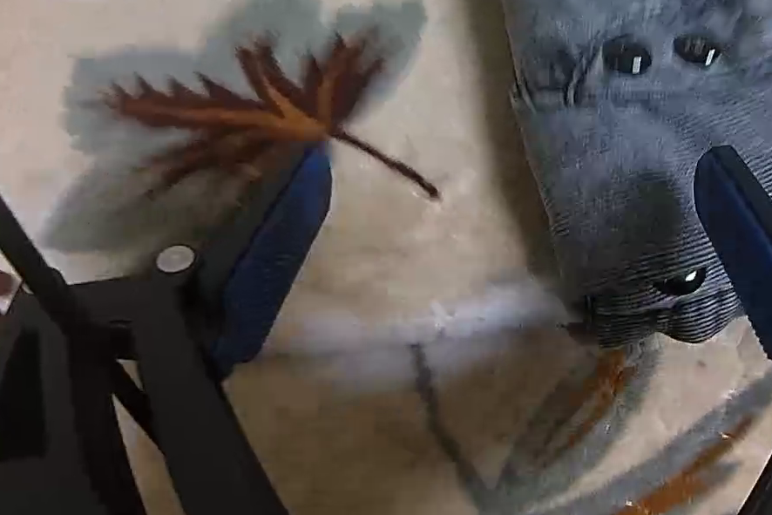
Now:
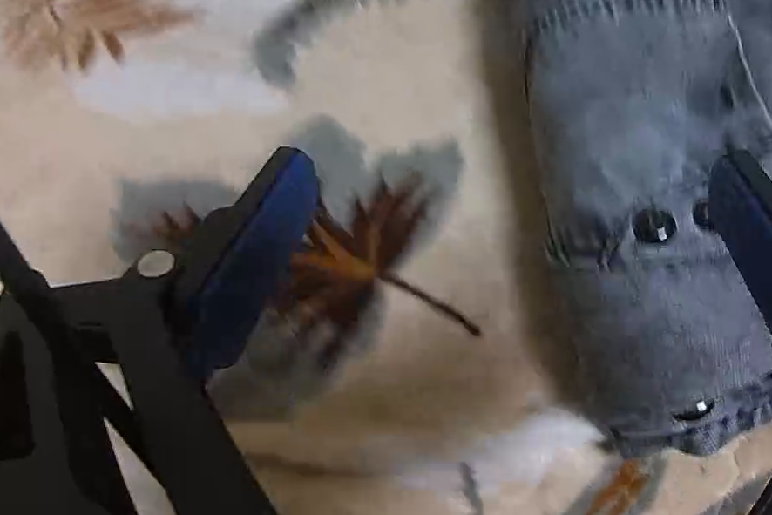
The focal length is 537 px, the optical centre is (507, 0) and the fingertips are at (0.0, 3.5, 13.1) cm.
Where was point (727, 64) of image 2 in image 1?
out of view
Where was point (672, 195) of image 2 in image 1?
[648, 27]
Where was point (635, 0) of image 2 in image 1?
out of view
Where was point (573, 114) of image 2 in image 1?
out of view
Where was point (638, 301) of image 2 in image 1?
[610, 139]
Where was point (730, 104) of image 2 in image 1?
out of view
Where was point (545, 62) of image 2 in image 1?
out of view
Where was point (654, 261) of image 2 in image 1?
[628, 95]
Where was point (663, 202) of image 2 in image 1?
[638, 32]
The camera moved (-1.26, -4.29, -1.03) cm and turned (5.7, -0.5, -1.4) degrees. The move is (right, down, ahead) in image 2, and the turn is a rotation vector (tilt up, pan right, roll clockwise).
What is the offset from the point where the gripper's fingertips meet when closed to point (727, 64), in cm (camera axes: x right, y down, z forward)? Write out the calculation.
In image 1: out of view, so can't triangulate
Estimated depth ≈ 21.2 cm
Right of the camera ≈ 9.3 cm
Down from the camera ≈ 2.7 cm
From the fingertips = (right, down, depth) - fingertips = (9.3, 2.7, 21.2) - (0.0, 3.5, 13.1) = (9.3, -0.8, 8.1) cm
Between the fingers? no
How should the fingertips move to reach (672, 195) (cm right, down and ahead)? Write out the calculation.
In image 1: (648, 27)
Lens distortion: too large to triangulate
Estimated depth ≈ 17.4 cm
Right of the camera ≈ 5.8 cm
Down from the camera ≈ 6.9 cm
From the fingertips = (right, down, depth) - fingertips = (5.8, 6.9, 17.4) - (0.0, 3.5, 13.1) = (5.8, 3.4, 4.3) cm
Between the fingers? no
